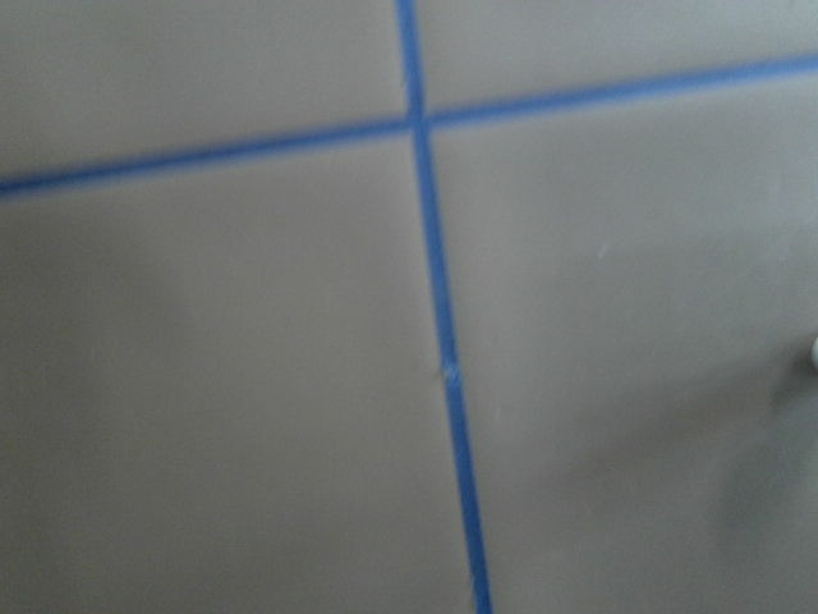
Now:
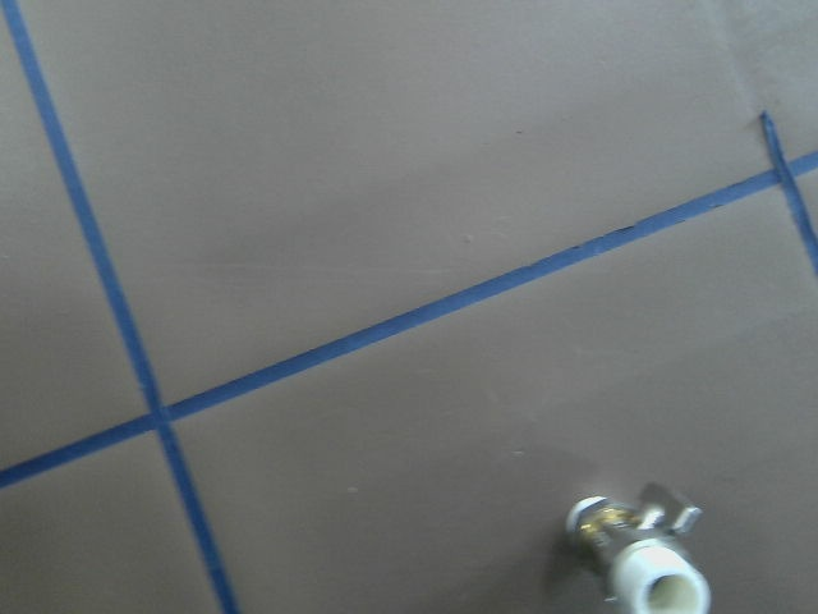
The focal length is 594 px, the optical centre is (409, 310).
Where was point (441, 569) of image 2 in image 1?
[673, 356]
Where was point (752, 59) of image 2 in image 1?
out of view
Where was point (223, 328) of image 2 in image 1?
[508, 41]
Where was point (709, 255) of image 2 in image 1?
out of view
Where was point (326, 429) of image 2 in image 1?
[591, 179]
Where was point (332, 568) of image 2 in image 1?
[561, 327]
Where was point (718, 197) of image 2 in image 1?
out of view
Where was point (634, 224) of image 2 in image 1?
out of view
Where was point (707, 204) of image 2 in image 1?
out of view
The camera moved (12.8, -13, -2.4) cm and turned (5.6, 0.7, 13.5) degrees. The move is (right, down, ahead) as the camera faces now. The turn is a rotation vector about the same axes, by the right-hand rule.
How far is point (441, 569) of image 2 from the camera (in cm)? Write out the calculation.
Match in image 1: (673, 356)
Lens distortion: small
With the camera's turn undone = (673, 356) rotated by (-5.6, -0.7, -13.5) degrees = (677, 351)
Disparity in x = 677 - 441 = 236 px
Pixels from centre = 677 - 409 = 268 px
Depth = (focal length × move right - pixels from centre × move ahead) / disparity = (594 × 12.8 - 268 × (-2.4)) / 236 = (7603.2 - (-643.2)) / 236 = 8246.4 / 236 = 34.9 cm
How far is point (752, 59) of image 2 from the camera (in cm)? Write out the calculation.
Match in image 1: out of view, so can't triangulate
Depth by eye ≈ 36.6 cm
